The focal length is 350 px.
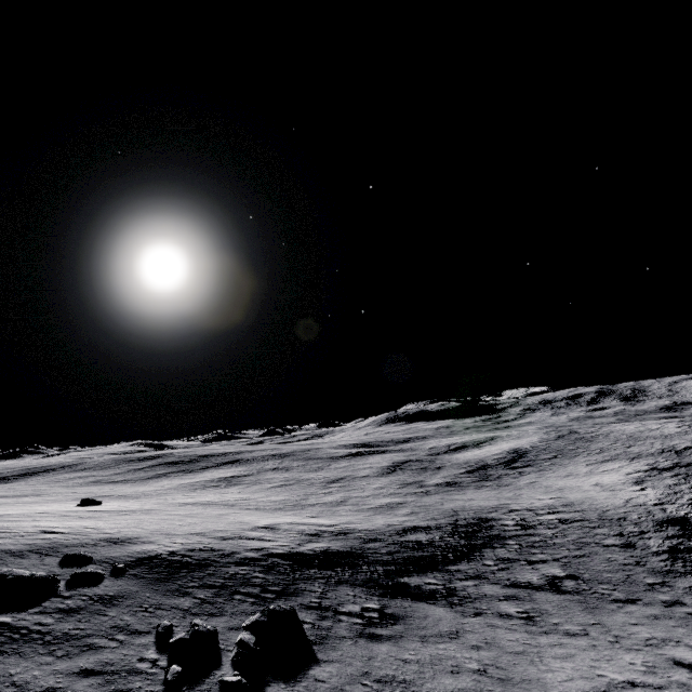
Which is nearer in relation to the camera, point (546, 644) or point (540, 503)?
point (546, 644)

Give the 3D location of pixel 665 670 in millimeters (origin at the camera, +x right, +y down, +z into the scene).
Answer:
(10273, 10447, 11125)

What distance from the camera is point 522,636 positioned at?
12875 millimetres

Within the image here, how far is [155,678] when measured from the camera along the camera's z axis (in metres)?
8.66

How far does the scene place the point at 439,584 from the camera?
55.3ft

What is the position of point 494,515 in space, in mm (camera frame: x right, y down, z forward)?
(12192, 13877, 28375)

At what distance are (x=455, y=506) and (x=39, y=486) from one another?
240 ft

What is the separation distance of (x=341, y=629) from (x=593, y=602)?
38.5 feet

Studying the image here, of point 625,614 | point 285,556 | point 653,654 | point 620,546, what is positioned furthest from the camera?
point 620,546

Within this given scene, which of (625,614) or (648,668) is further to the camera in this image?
(625,614)

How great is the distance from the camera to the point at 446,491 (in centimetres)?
3784

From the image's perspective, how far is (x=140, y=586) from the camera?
1320 centimetres

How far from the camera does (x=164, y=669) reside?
901 cm

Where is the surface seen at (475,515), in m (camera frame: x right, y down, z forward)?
(10.68, 13.99, 28.61)

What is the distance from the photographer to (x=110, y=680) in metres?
8.37

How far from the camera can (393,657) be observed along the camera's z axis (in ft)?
35.9

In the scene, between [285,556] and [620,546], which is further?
[620,546]

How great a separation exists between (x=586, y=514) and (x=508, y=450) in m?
35.0

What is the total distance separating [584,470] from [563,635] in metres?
36.5

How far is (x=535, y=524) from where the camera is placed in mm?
25562

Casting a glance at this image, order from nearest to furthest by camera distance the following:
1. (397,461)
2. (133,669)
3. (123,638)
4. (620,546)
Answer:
1. (133,669)
2. (123,638)
3. (620,546)
4. (397,461)

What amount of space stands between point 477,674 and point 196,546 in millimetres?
14188

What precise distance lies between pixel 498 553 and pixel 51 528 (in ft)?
82.9
